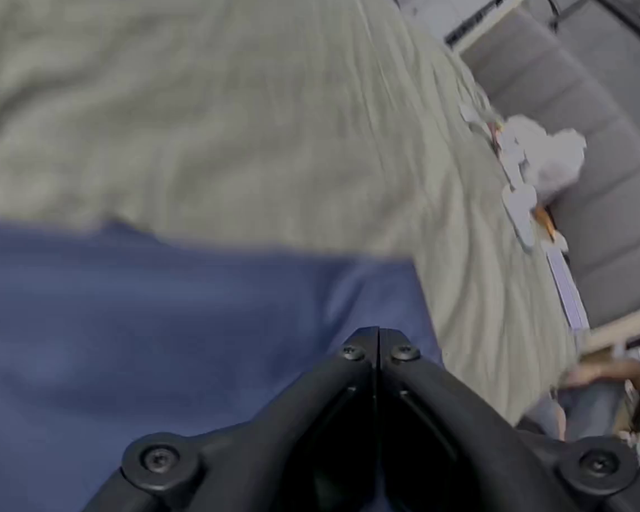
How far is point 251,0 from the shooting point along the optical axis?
0.953 ft

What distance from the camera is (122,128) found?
156 mm

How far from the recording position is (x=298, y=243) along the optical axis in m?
0.205

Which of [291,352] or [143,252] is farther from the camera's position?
[291,352]

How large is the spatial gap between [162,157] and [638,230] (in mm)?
881

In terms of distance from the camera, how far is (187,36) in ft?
0.691

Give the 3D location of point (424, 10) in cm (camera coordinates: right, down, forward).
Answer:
(100.6, -255.2, 245.9)

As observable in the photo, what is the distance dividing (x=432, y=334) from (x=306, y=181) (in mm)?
155

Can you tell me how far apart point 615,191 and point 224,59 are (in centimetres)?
85.3

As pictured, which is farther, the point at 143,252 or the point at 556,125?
the point at 556,125

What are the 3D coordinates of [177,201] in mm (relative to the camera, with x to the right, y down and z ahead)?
(-80, -27, 165)

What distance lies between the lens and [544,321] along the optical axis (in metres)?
0.399

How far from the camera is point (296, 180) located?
0.226 metres

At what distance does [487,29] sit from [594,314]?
3.446 feet

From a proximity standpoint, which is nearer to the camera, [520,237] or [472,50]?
[520,237]

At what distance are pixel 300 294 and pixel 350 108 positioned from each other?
227 mm

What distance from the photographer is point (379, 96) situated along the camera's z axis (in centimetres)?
37.5

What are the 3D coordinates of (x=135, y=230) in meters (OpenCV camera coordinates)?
(-0.094, -0.008, 0.145)

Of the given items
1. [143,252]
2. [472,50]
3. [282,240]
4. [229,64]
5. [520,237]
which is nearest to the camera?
[143,252]

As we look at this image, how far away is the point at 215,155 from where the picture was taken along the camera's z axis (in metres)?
0.191

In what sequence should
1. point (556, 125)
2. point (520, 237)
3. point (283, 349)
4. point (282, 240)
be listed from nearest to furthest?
1. point (283, 349)
2. point (282, 240)
3. point (520, 237)
4. point (556, 125)

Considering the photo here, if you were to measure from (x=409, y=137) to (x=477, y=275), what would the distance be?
19.3 centimetres

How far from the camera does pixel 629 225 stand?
1.618 ft
